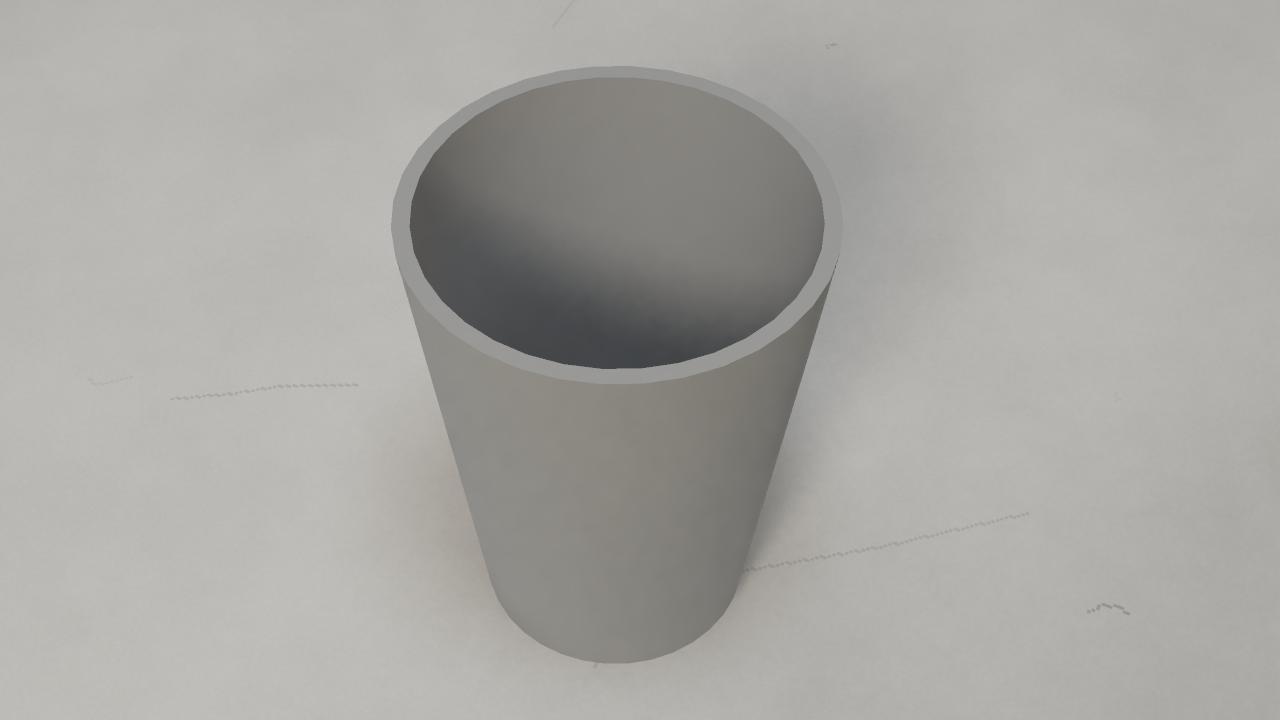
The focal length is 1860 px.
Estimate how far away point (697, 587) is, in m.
0.34
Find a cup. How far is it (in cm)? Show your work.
Pixel: (616, 277)
Opposite edges: (501, 605), (664, 70)
Apparent span = √((664 − 501)² + (605 − 70)²) = 559 px
True span ≈ 10.8 cm
Distance from the camera = focal length × true span / apparent span = 1860 × 10.8 / 559 = 35.9 cm
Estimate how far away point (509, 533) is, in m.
0.33
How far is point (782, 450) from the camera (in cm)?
39.1
